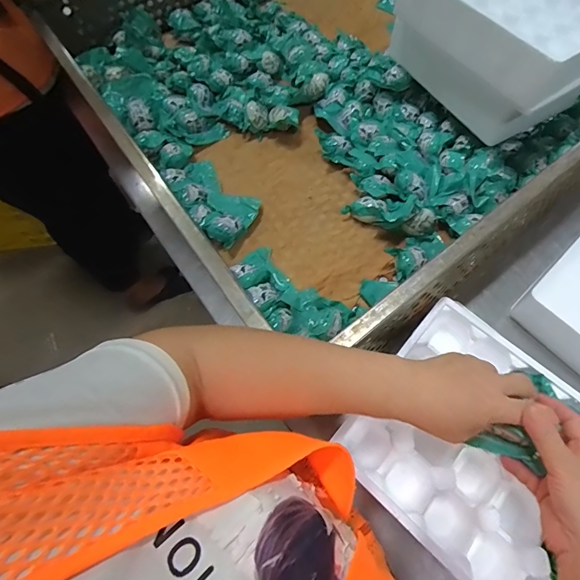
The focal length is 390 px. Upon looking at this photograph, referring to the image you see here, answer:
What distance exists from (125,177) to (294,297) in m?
0.428

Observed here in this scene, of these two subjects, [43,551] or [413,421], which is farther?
[413,421]

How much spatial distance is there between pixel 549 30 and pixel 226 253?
0.577 m

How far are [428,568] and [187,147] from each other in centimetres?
70.9

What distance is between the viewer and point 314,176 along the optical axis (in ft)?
2.241

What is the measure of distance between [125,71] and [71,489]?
0.751 meters

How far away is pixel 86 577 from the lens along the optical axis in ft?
0.635

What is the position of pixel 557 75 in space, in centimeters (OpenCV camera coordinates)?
(35.4, -28.3, 43.2)

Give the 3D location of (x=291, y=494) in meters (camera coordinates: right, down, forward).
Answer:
(0.004, 0.125, 0.258)

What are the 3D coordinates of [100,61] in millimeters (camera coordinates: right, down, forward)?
(-340, -425, 729)

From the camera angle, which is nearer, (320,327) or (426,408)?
(426,408)

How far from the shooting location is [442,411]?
324 mm

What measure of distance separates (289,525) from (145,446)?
10.1cm

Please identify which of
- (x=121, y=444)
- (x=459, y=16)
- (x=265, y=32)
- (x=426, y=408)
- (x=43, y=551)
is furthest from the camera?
(x=265, y=32)

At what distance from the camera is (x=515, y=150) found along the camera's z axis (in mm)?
593

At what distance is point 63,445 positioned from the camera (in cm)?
23.1

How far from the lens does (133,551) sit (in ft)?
0.687

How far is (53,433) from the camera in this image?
0.229 metres

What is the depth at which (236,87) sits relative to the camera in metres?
0.733

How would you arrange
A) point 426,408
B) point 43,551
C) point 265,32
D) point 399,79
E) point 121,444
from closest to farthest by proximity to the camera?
point 43,551, point 121,444, point 426,408, point 399,79, point 265,32

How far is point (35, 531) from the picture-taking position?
0.198 metres

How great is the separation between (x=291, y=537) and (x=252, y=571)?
0.032 m

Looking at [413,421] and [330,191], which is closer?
[413,421]
